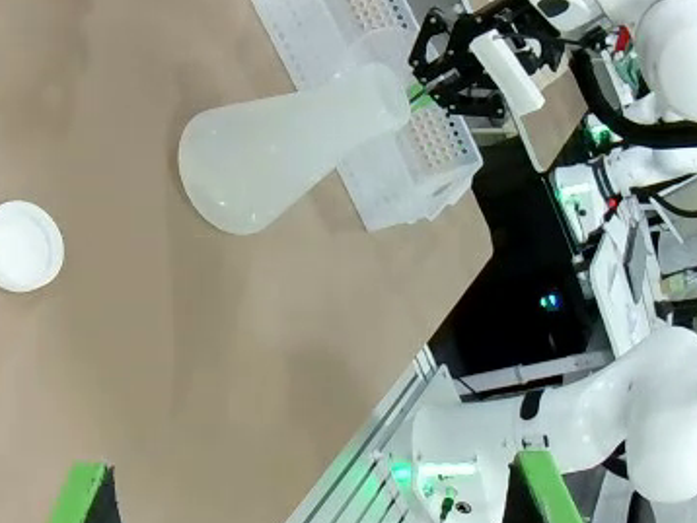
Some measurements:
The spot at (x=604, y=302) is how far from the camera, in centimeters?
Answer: 189.3 cm
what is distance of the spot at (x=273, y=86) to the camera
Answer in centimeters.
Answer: 65.8 cm
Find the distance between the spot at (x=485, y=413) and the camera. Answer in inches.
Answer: 34.6 in
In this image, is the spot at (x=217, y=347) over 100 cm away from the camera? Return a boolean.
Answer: false
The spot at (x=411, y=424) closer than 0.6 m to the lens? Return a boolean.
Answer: false
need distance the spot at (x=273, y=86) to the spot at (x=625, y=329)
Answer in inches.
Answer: 66.6 in
